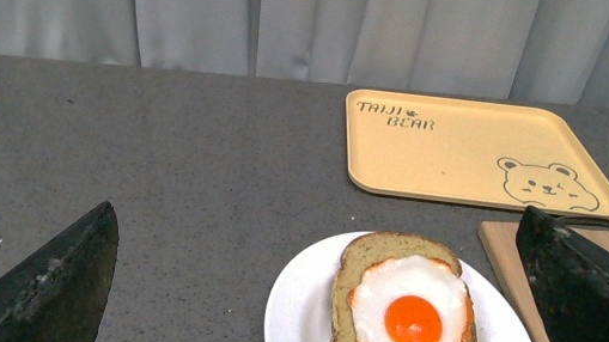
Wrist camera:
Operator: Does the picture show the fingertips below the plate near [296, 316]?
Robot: No.
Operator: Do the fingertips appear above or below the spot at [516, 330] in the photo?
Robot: Above.
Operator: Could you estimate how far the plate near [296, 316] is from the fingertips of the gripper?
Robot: 293 millimetres.
